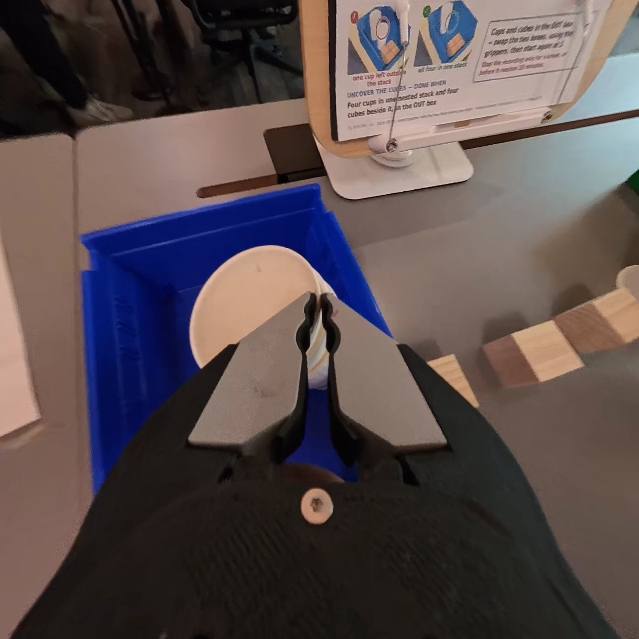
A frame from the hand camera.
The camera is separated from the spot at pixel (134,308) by 0.258 metres.
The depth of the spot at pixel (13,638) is 0.039 metres.
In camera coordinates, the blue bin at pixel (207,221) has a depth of 0.250 metres.
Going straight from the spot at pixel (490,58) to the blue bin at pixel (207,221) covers 0.306 metres.
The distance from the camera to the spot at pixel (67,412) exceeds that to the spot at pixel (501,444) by 0.204 metres.
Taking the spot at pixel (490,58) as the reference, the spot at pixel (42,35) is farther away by 0.797 metres.
